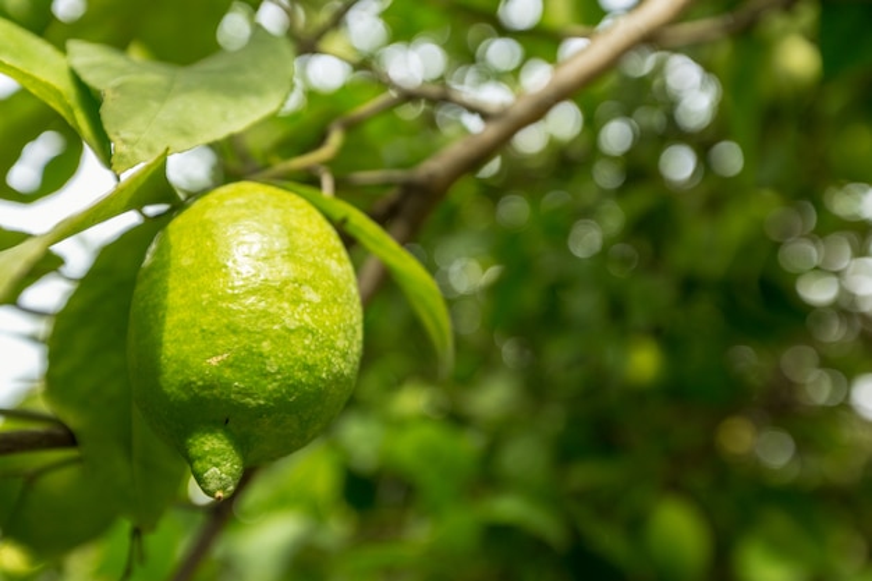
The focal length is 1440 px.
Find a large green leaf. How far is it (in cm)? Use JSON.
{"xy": [107, 386], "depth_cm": 38.9}
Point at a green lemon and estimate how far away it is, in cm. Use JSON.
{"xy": [244, 330], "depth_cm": 33.9}
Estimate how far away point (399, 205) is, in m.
0.489
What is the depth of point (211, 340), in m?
0.336
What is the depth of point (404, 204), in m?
0.487
